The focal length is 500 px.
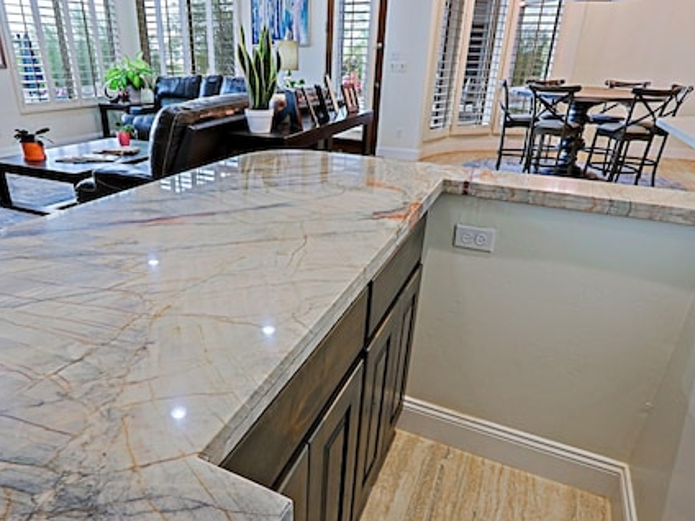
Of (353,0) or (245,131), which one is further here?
(353,0)

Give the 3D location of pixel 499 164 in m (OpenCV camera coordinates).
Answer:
(1.62, -1.03, 5.54)

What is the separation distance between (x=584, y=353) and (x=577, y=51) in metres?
5.90

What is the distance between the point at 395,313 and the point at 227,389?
2.77ft

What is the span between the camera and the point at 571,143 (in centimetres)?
495

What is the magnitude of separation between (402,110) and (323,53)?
1194mm

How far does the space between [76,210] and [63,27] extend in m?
6.33

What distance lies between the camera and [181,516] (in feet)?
1.42

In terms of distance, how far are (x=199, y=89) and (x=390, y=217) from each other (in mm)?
5607

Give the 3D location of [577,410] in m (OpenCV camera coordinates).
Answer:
(0.77, 0.51, 1.73)

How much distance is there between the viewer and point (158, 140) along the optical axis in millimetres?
2966

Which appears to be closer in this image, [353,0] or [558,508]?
[558,508]

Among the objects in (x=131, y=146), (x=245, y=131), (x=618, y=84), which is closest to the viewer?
(x=245, y=131)

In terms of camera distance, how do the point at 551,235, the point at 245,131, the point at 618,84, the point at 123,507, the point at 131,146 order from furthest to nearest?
the point at 618,84 > the point at 131,146 > the point at 245,131 > the point at 551,235 > the point at 123,507

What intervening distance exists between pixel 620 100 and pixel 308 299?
4458 millimetres

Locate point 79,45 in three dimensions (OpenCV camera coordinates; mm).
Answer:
(-3542, -2841, 6301)

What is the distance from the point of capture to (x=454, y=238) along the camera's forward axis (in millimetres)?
1674

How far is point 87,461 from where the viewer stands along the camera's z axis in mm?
477

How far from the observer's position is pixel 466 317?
69.1 inches

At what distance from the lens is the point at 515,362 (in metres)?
1.75

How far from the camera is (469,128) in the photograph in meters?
6.67

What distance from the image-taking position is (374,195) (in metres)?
1.36

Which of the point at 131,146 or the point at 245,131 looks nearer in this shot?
the point at 245,131
